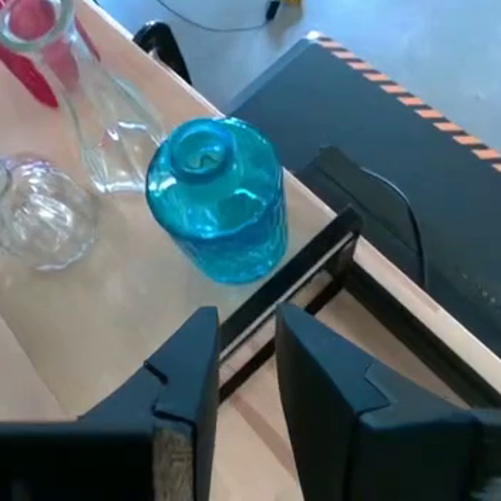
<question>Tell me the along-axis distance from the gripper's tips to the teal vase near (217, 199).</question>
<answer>9.3 cm.</answer>
